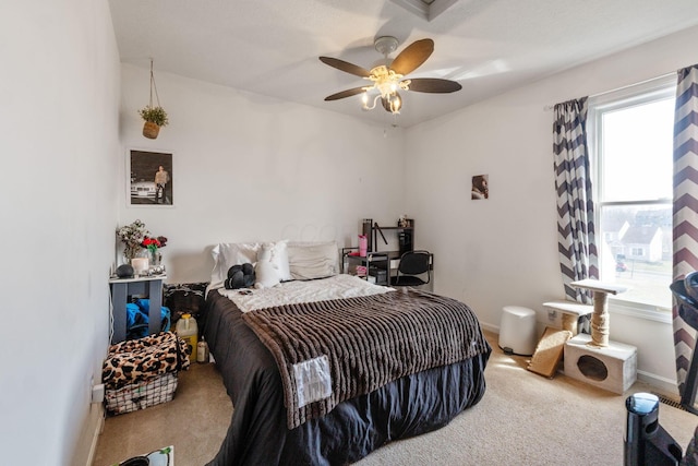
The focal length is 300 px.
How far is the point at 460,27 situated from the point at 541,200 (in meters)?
1.85

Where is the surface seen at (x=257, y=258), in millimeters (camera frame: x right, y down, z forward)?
(-937, 258, 3129)

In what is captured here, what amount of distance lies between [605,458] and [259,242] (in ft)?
10.5

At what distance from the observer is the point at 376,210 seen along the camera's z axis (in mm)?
4523

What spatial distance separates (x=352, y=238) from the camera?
430cm

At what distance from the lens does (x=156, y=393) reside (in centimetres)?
210

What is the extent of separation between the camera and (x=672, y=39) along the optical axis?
2320 millimetres

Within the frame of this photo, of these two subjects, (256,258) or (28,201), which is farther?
(256,258)

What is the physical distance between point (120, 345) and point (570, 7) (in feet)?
12.9

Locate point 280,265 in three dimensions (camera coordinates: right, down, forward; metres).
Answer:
(-0.72, 0.34, 3.21)

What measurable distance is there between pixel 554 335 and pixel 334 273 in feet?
7.42

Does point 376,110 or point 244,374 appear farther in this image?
point 376,110

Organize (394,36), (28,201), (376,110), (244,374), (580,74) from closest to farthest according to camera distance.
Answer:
(28,201) < (244,374) < (394,36) < (580,74) < (376,110)

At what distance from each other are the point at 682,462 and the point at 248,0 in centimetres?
300

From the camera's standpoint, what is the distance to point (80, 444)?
141 centimetres

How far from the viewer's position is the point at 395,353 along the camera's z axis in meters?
1.80

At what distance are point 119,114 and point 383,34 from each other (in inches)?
94.1

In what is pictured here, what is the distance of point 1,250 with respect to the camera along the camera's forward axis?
70 cm

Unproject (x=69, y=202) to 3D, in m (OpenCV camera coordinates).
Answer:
(-1.12, -0.12, 1.21)

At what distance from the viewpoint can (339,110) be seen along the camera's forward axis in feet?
13.3

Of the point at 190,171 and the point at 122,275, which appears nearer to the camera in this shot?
the point at 122,275

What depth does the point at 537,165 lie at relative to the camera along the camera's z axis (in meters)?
3.14

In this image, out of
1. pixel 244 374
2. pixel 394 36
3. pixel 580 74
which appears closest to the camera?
pixel 244 374
